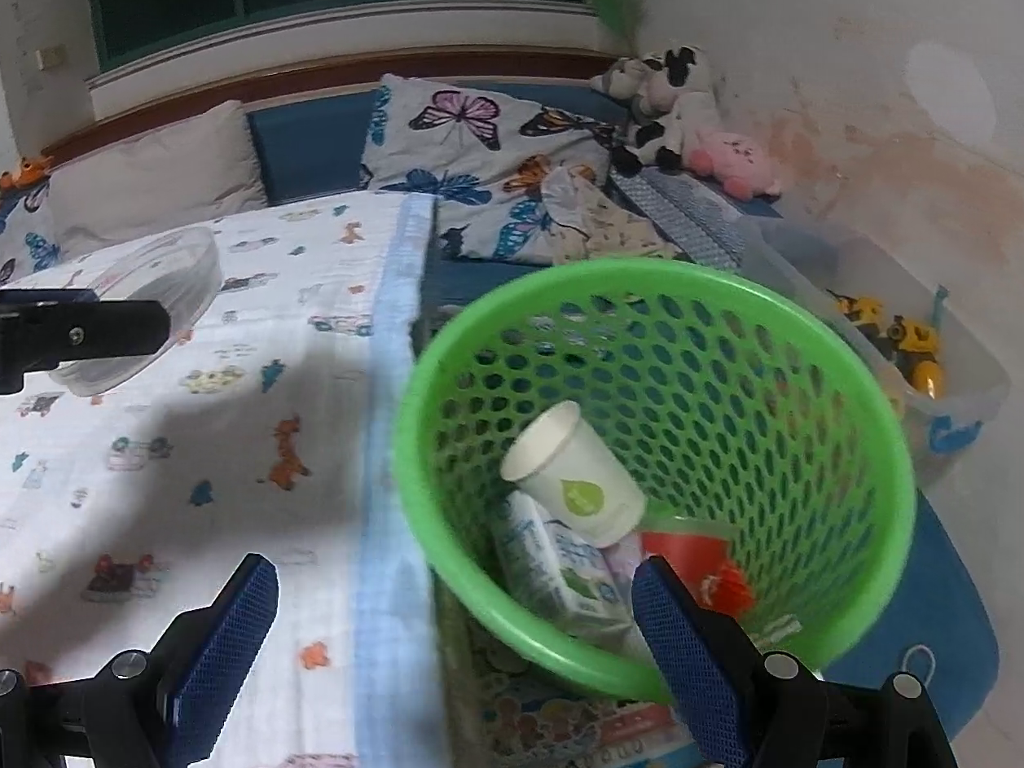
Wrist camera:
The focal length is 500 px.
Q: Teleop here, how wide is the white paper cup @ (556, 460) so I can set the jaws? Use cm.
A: 5.3 cm
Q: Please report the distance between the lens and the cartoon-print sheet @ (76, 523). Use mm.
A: 227 mm
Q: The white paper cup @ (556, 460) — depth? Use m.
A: 0.298 m
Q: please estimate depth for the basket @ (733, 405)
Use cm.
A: 32.5 cm
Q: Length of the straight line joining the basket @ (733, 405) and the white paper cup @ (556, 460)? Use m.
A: 0.148 m
